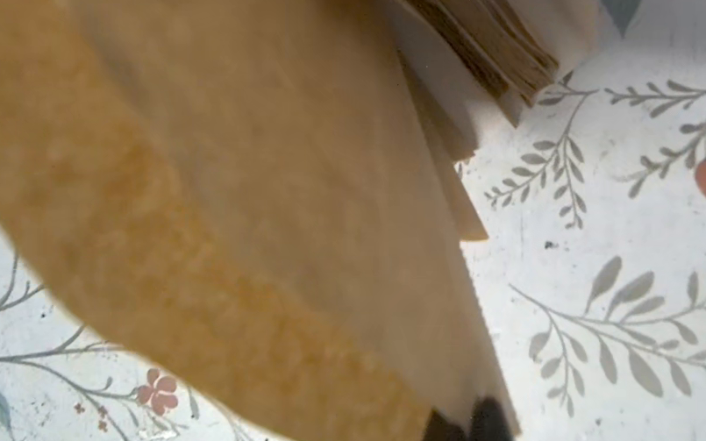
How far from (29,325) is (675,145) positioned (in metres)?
0.232

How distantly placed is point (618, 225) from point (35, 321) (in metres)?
0.209

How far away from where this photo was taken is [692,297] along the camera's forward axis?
0.509 feet

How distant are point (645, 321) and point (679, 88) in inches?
2.46

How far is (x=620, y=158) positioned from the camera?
15.3cm

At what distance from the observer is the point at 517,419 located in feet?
0.611

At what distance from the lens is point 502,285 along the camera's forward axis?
0.176m

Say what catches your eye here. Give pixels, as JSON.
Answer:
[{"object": "outermost coffee filter", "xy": [115, 94]}]

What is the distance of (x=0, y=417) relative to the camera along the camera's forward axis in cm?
27.0

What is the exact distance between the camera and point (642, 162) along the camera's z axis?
151 millimetres

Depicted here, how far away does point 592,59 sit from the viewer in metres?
0.148

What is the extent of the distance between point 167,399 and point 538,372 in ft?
0.427

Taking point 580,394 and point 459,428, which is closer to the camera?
point 459,428

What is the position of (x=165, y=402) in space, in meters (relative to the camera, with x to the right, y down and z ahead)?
(-0.061, 0.056, 0.237)

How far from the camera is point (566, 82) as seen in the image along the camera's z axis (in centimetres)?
15.3

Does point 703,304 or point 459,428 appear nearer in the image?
point 459,428

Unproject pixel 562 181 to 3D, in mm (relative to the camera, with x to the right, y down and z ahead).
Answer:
(59, -10, 161)

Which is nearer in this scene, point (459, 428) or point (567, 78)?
point (459, 428)
